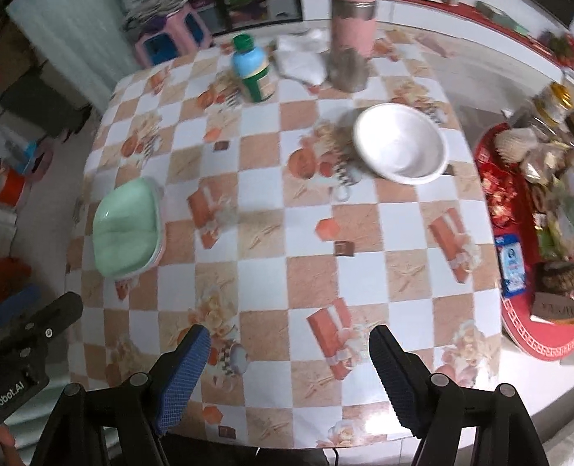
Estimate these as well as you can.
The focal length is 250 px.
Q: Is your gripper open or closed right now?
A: Your gripper is open, with a wide gap between its two black fingers.
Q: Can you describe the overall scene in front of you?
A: You are looking at a table covered with a checked, patterned cloth. A pale green dish and a white bowl rest on it, with a bottle and some other containers near the far edge. A red round container filled with assorted items is off to the right, and black gripper parts show at the bottom.
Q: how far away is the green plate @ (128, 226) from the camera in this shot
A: Around 34 centimetres.
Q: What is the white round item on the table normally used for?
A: It is a bowl, normally used for holding or serving food.
